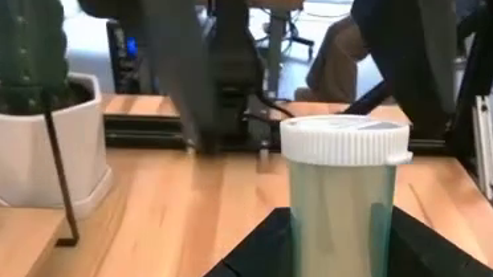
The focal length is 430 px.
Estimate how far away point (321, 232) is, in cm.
9.4
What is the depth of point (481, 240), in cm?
51.6
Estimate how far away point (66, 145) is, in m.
0.440
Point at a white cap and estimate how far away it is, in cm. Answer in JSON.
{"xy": [334, 141], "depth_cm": 8.9}
